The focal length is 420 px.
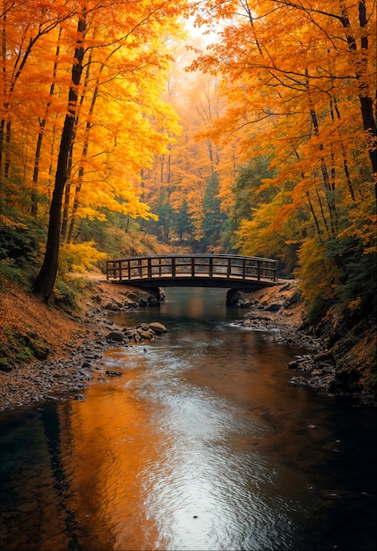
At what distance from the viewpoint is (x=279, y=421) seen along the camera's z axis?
7.16 meters

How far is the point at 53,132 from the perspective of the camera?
15.8 metres

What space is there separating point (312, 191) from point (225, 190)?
24623 mm

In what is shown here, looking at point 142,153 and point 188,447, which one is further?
point 142,153

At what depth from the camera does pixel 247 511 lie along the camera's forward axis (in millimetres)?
4777

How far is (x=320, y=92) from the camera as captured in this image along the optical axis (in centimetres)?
879

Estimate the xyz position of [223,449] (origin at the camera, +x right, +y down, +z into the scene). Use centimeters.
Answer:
(51, 255, 621)

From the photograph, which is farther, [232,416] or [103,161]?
[103,161]

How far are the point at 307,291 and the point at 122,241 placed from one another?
19851 mm

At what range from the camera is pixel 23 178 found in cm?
1375

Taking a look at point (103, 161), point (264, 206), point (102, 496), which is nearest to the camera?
point (102, 496)

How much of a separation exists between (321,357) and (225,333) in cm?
512

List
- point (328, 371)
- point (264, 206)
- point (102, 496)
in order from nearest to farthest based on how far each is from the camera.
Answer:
1. point (102, 496)
2. point (328, 371)
3. point (264, 206)

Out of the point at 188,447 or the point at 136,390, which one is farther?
the point at 136,390

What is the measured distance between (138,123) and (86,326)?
295 inches

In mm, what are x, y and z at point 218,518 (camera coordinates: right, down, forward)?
(325, 2679, 4664)

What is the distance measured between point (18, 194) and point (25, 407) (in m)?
7.09

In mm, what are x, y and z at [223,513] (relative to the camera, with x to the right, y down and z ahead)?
(390, 2673, 4758)

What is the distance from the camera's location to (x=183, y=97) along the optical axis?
53281 millimetres

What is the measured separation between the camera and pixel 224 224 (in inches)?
1508

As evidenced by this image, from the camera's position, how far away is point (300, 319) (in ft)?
52.3

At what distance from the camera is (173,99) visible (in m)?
51.5

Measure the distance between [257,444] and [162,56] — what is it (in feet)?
34.1
